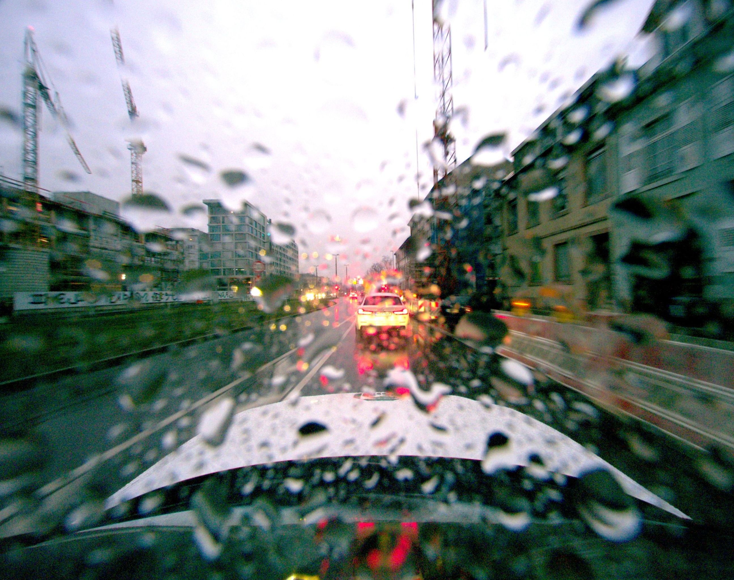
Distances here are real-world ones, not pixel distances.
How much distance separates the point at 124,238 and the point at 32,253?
21.6m

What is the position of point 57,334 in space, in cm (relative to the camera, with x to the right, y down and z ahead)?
(-1518, 217, 1323)

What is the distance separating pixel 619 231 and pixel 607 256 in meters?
1.96

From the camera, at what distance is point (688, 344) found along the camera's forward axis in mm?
2735

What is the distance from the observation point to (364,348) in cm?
818

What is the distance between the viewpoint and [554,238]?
48.9 feet

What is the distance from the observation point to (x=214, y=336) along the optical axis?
9313mm

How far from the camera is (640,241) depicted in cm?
1051

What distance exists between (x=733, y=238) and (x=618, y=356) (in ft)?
29.5

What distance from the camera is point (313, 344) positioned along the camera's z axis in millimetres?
8011

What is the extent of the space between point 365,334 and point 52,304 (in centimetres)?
4687

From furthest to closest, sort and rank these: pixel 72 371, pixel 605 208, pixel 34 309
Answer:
pixel 34 309 → pixel 605 208 → pixel 72 371

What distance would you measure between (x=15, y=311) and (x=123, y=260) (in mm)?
24112

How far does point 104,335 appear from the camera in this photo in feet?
38.5

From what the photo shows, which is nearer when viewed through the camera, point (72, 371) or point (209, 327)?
point (72, 371)

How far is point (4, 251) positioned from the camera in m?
31.6

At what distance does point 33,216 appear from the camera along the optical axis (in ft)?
116

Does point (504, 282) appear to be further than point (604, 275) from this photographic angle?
Yes

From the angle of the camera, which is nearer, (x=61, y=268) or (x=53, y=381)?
(x=53, y=381)

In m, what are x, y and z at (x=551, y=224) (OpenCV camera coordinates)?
(9.90, -3.50, 15.15)

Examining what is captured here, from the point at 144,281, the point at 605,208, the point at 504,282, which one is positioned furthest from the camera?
the point at 144,281

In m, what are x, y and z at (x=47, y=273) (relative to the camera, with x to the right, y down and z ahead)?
(-40.06, -1.80, 33.95)

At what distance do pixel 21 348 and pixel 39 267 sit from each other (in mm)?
37889
